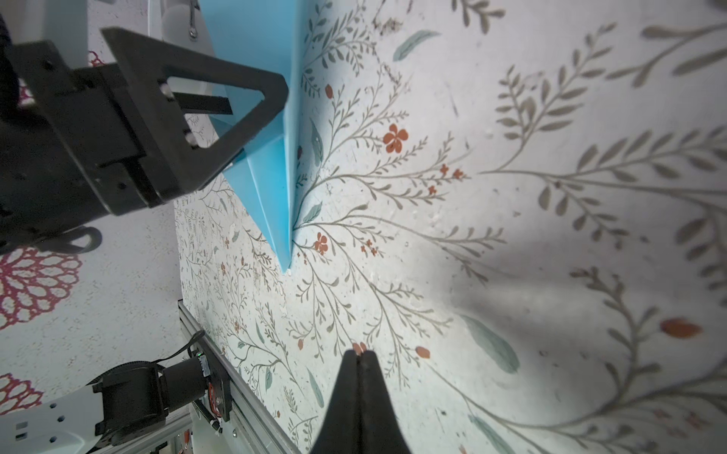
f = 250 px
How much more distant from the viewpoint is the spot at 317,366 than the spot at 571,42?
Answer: Roughly 120 millimeters.
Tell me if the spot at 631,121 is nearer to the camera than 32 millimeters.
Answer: No.
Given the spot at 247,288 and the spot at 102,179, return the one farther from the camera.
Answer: The spot at 247,288.
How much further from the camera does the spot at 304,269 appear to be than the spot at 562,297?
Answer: Roughly 115 millimeters.
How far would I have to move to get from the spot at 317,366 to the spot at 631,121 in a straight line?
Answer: Roughly 213 millimeters.
